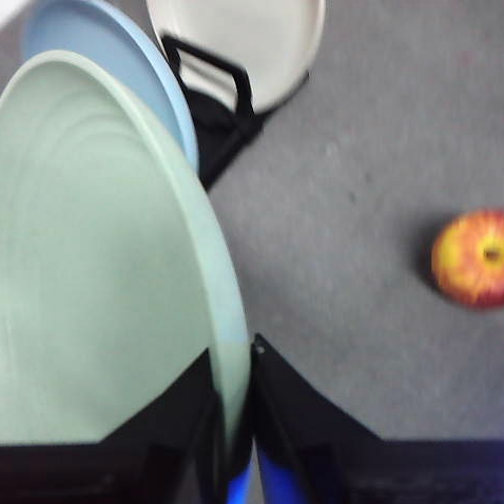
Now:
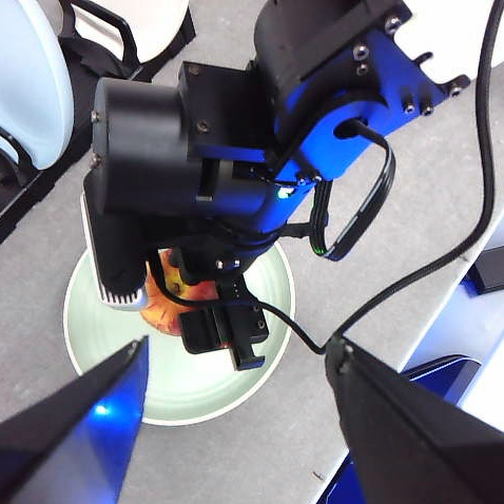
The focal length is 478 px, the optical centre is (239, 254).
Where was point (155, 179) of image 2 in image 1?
moved
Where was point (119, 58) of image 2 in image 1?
[232, 109]
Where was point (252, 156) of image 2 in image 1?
moved
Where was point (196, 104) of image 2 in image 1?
moved
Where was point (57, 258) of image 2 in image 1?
hidden
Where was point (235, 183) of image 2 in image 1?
moved
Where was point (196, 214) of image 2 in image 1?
moved
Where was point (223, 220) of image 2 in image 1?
moved
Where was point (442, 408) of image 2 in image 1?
on the gripper
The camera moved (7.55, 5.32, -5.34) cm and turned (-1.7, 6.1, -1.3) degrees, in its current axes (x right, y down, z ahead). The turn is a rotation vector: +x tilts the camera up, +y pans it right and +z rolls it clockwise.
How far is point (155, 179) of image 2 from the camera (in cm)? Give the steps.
In image 1: it moved, so can't triangulate
Depth by eye: about 21.0 cm
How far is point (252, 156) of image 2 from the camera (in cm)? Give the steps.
In image 1: it moved, so can't triangulate
Depth by eye: about 21.4 cm
